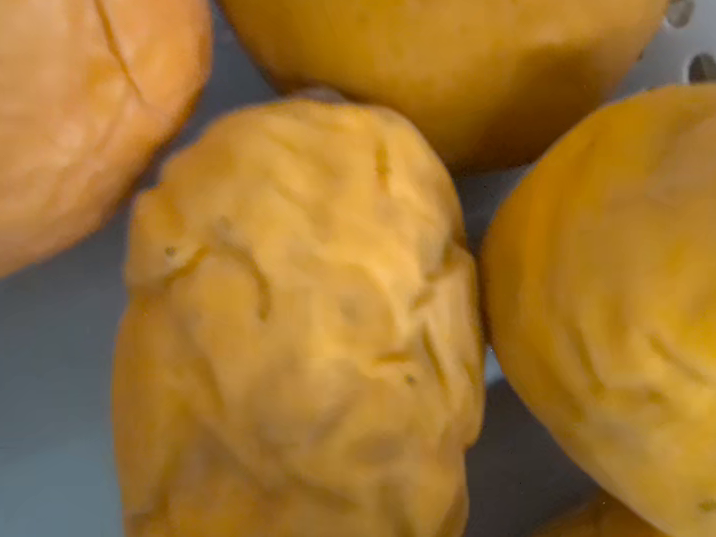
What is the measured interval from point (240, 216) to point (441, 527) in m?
0.048

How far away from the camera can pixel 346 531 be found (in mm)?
88

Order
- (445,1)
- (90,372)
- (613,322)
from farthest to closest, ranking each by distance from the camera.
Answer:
(90,372), (445,1), (613,322)

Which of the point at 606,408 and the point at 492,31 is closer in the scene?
the point at 606,408

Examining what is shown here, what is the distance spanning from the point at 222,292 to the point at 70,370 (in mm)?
55

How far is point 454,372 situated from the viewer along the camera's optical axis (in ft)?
0.305

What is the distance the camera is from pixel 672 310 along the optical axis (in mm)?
73

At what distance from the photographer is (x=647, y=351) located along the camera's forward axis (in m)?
0.075

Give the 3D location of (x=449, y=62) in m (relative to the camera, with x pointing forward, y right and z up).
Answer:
(0.107, 0.015, 0.031)

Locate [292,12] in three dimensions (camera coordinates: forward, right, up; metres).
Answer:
(0.106, -0.009, 0.036)

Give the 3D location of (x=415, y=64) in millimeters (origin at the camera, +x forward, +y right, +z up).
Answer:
(107, 10, 30)

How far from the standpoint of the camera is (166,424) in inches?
3.65

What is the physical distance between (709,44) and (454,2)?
0.062 m

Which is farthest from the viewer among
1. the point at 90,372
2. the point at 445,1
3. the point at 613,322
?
the point at 90,372

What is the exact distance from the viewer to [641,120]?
0.286 ft

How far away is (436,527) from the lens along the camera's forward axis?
91 mm

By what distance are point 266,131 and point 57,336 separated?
6.1cm

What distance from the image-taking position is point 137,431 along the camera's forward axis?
0.096 m

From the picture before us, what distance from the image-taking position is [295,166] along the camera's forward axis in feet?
0.313

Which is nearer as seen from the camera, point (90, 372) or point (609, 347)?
point (609, 347)

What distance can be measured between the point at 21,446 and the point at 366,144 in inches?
3.19

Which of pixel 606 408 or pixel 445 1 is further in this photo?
pixel 445 1
